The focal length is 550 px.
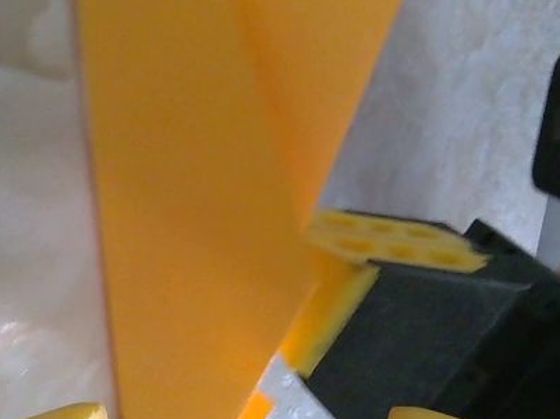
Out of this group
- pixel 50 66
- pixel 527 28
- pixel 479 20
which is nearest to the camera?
pixel 50 66

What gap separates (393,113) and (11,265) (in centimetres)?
18.7

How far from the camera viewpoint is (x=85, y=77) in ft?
0.407

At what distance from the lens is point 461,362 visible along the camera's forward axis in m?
0.133

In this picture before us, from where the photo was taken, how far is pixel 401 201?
28.5 cm

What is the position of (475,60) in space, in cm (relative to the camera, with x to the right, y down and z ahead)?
(11.4, -8.7, 33.3)

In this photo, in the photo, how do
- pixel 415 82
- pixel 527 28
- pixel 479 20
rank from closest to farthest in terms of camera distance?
pixel 415 82
pixel 479 20
pixel 527 28

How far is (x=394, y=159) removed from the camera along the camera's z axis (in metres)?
0.269

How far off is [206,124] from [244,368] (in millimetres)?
57

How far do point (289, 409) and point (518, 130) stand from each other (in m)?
0.318

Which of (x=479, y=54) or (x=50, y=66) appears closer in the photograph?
(x=50, y=66)

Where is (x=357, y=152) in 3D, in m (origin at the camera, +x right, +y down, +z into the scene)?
(0.032, -0.024, 0.236)

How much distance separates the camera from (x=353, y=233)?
15.1 centimetres

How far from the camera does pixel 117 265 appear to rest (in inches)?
5.28

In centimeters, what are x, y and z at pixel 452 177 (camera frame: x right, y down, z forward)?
(10.4, -1.9, 34.0)

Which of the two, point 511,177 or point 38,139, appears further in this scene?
point 511,177

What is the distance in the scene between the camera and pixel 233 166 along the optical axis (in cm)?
11.8

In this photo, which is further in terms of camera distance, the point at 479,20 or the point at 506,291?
the point at 479,20

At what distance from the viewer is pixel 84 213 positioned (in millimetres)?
131

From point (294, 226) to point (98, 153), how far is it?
0.162 feet

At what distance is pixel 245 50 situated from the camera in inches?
4.43

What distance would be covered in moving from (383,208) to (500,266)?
0.420 ft
